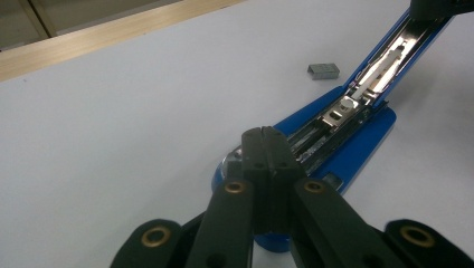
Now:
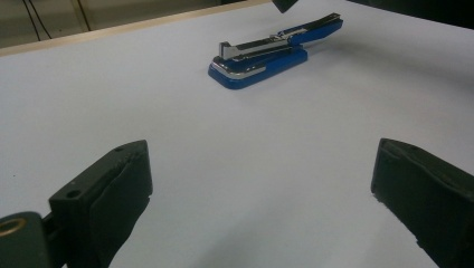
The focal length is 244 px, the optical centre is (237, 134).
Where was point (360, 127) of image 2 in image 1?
out of view
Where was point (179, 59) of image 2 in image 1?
[148, 144]
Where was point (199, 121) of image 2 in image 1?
out of view
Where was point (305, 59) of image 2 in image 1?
[392, 126]
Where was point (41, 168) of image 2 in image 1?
out of view
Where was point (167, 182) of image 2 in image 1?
out of view
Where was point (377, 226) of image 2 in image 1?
out of view
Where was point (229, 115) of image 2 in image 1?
out of view
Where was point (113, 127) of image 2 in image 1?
out of view
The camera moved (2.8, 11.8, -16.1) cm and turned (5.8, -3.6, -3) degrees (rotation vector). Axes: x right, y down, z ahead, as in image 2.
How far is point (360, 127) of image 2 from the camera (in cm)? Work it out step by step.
Same point in image 1: out of view, so can't triangulate
Depth ≈ 23.1 cm
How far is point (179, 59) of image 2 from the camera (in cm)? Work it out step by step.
Same point in image 1: (148, 144)
Lens distortion: small
Without the rotation = (148, 144) rotated by (-5.8, 3.6, 3) degrees = (163, 164)
Shift in y = 164 − 59 = 105 px
Pixels from centre = 164 − 134 = 30 px
Depth = (focal length × move down − pixels from centre × move ahead) / shift = (244 × 11.8 − 30 × (-16.1)) / 105 = (2879.2 − (-483)) / 105 = 3362.2 / 105 = 32.0 cm
